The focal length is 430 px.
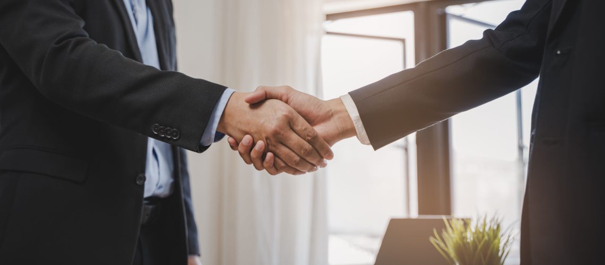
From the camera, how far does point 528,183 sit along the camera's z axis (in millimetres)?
860

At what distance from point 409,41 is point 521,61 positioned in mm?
2165

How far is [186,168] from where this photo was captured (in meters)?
1.46

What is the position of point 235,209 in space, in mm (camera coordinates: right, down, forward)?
(-443, 514, 2881)

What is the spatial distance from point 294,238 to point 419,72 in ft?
5.96

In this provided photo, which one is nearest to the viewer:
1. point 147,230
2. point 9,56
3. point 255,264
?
point 9,56

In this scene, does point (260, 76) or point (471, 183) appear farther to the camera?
point (471, 183)

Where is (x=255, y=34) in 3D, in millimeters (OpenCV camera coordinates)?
(-320, -666, 2945)

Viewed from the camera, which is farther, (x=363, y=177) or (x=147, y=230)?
(x=363, y=177)

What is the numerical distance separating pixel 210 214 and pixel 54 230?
2.04m

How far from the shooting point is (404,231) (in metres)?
1.29

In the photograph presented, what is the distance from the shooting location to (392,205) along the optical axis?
3.95 metres

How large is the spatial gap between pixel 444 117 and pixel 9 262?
1.11 m

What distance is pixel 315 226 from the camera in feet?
9.01

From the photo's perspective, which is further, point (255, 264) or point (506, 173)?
point (506, 173)

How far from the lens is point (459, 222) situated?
117cm

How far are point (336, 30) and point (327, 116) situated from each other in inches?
78.4

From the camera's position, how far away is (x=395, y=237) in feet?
4.08

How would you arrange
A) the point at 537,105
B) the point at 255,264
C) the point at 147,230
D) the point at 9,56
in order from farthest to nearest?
the point at 255,264 → the point at 147,230 → the point at 9,56 → the point at 537,105

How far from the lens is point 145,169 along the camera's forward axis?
108 cm

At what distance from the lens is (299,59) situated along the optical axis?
2863mm

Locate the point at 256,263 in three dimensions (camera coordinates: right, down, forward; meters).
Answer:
(-0.30, 0.85, 2.79)

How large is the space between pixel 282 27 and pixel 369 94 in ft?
5.84
